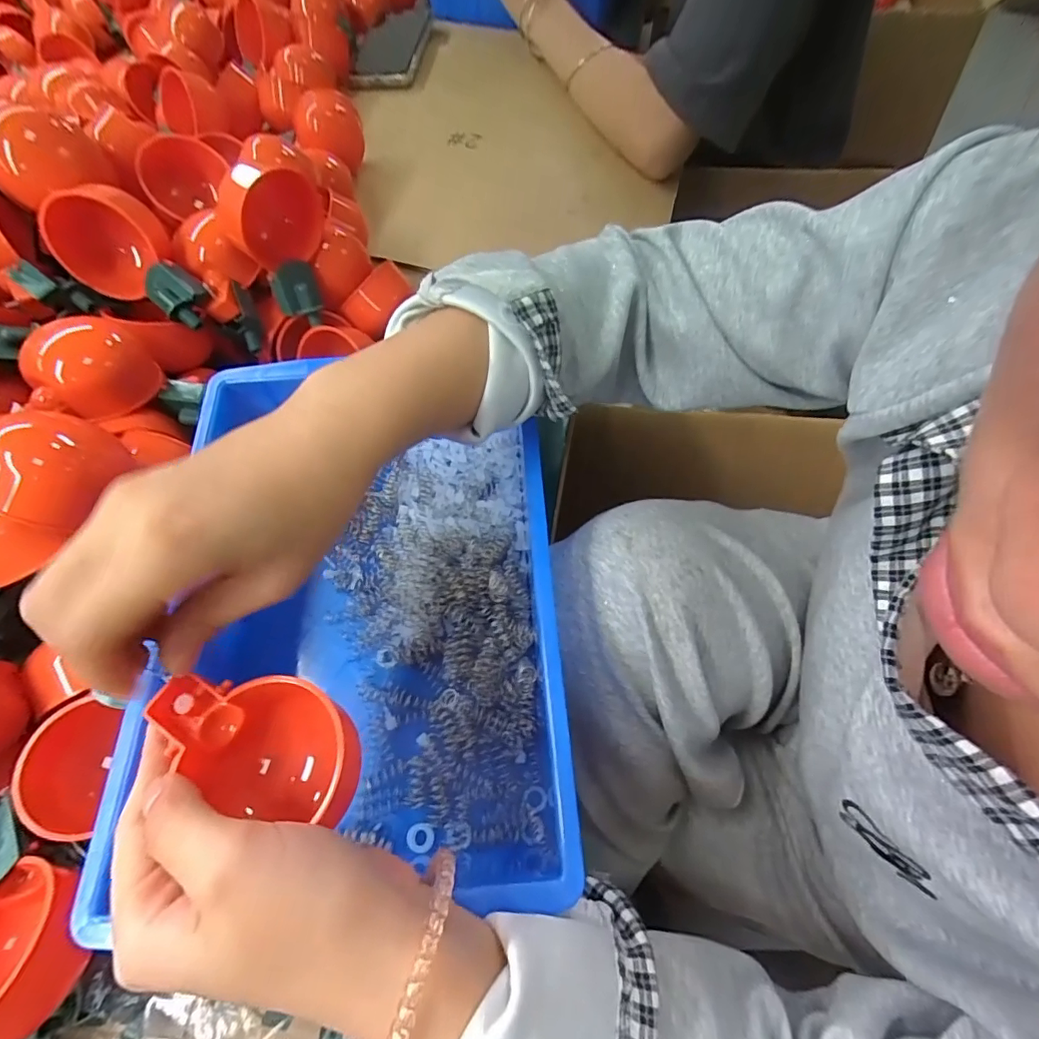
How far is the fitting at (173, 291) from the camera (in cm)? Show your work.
Edge pixels: (145, 277), (203, 320)
True span ≈ 4.9 cm
Span in pixels = √((203 - 145)² + (320 - 277)²) = 72 px
Focal length ≈ 500 px
Depth = focal length · true span / span in pixels = 500 · 4.9 / 72 = 34.0 cm
